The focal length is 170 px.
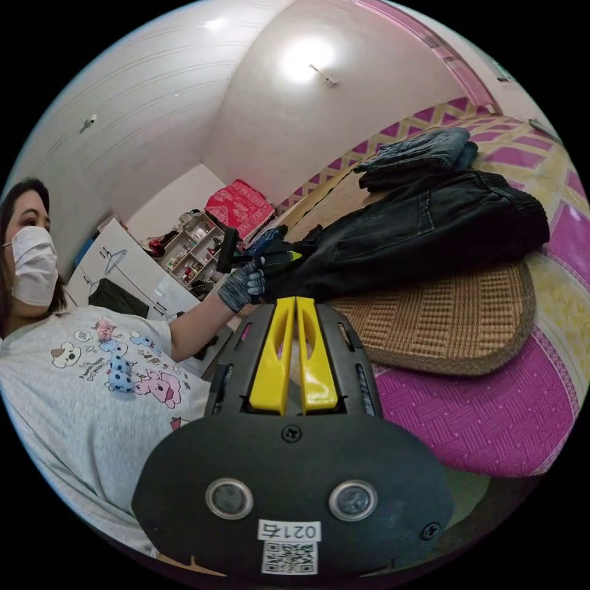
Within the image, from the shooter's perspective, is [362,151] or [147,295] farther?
[147,295]

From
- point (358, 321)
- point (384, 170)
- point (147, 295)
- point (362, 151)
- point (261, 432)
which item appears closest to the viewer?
point (261, 432)

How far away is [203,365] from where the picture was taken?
2667 mm

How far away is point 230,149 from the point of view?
2.32m

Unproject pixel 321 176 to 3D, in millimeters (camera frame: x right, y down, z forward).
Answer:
(340, -1783, 2121)

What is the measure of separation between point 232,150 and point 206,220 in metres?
1.46

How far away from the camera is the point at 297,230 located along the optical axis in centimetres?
94.1

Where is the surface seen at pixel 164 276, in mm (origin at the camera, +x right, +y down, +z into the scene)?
(-2077, -364, 2240)

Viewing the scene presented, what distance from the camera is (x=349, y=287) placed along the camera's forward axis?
0.28 m

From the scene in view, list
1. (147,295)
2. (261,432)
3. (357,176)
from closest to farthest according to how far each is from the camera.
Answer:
1. (261,432)
2. (357,176)
3. (147,295)

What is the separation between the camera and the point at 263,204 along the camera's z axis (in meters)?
3.05

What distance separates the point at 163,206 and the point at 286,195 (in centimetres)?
254.9

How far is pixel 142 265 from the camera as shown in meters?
2.01

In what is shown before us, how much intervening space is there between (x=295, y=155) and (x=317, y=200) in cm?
146.8

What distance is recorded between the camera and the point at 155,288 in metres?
2.16

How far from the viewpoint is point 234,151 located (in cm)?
235.2

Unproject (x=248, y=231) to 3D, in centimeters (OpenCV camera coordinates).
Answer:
(-90.2, -126.6, 299.2)

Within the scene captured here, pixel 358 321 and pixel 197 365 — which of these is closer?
pixel 358 321

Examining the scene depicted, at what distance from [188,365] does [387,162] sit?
10.828 feet

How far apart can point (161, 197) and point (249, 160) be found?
200.8cm

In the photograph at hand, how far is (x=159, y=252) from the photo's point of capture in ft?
7.67

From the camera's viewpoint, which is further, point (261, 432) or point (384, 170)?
point (384, 170)

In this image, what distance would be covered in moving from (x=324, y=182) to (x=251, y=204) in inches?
59.50
